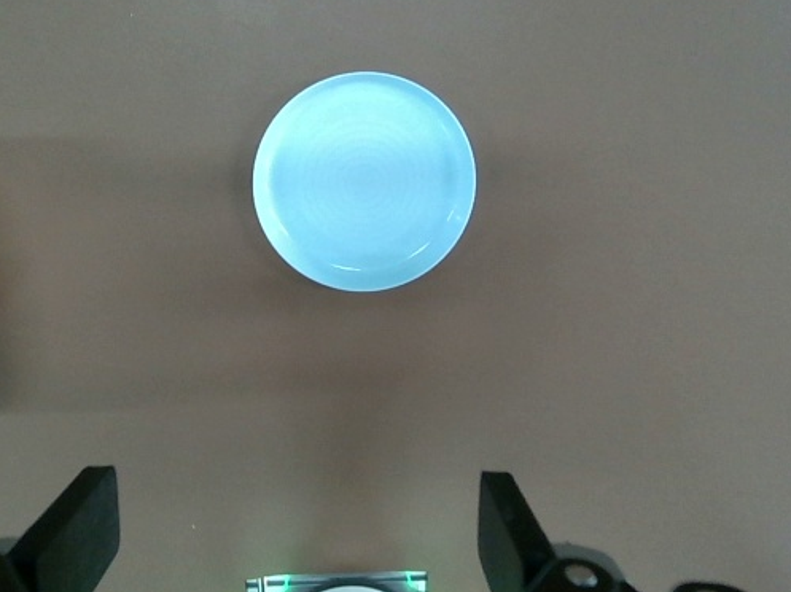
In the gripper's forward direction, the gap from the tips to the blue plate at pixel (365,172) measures 36.9cm.
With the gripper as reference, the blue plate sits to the right.
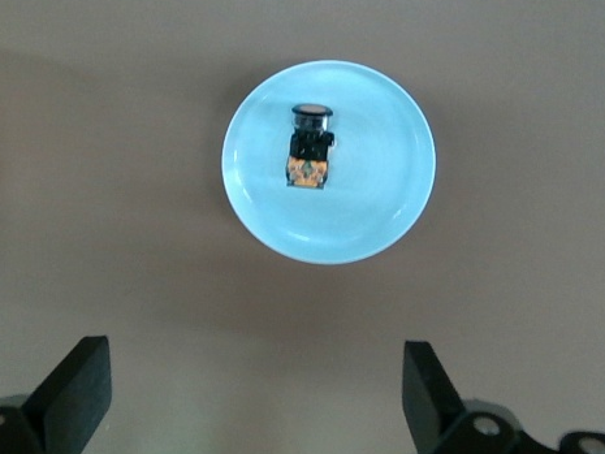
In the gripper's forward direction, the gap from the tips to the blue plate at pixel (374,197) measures 29.7cm.
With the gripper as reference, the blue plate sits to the right.
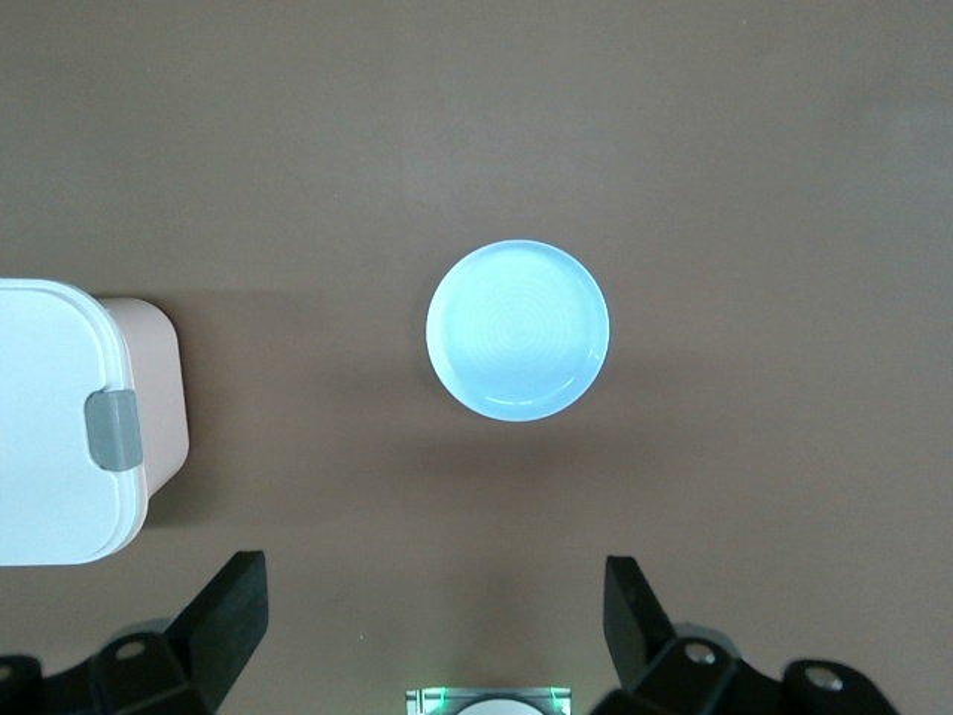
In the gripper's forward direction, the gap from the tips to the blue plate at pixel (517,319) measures 43.8cm.
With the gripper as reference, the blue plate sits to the right.
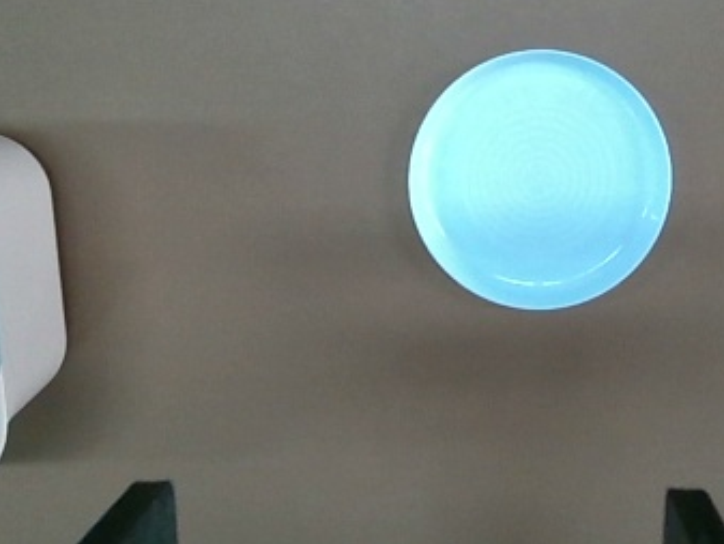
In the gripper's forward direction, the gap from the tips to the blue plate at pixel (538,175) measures 44.0cm.
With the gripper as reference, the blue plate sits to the right.
